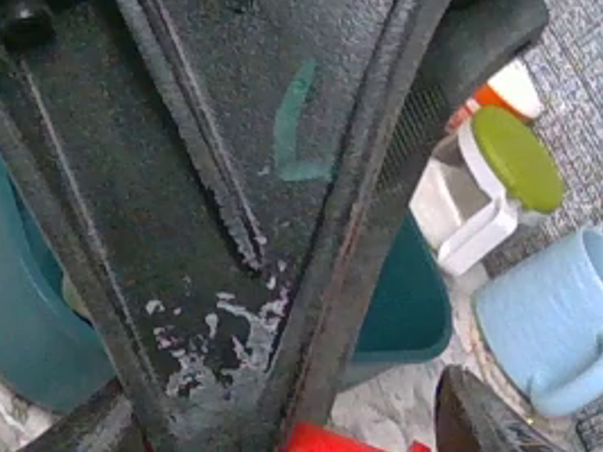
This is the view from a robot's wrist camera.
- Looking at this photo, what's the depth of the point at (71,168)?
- 127 mm.
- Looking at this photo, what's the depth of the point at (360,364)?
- 375 mm.
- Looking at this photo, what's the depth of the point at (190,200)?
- 126 mm.
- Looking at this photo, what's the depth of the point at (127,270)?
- 126 mm.
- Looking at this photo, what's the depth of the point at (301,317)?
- 123 mm.
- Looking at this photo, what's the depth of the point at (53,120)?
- 128 mm.
